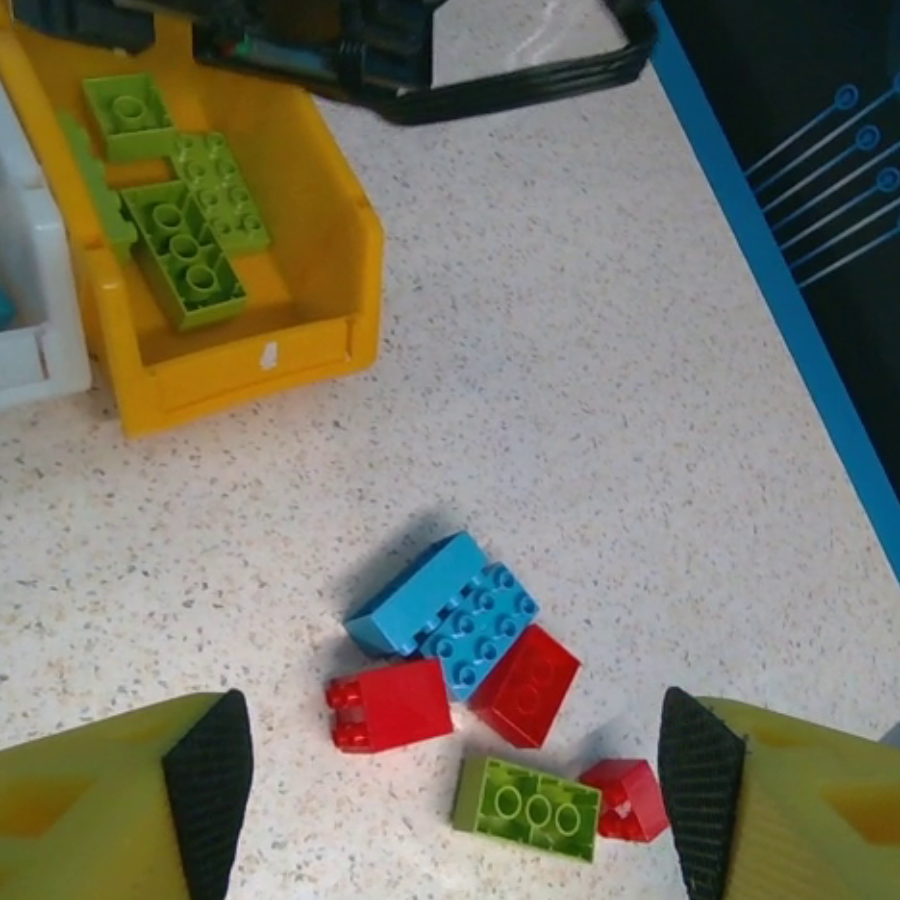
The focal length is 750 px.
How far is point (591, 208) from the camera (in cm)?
51.8
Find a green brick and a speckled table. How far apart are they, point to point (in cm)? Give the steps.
Green brick: at (527, 802), depth ~ 32.7 cm
Speckled table: at (600, 345), depth ~ 47.7 cm
Difference in the image plane ~ 23.2 cm
Depth difference = 47.7 - 32.7 = 15.0 cm
Straight-line distance = sqrt(difference in the image plane**2 + depth difference**2) = sqrt(23.2**2 + 15.0**2) = 27.6 cm
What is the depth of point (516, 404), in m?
0.43
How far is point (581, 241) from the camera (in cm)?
50.2
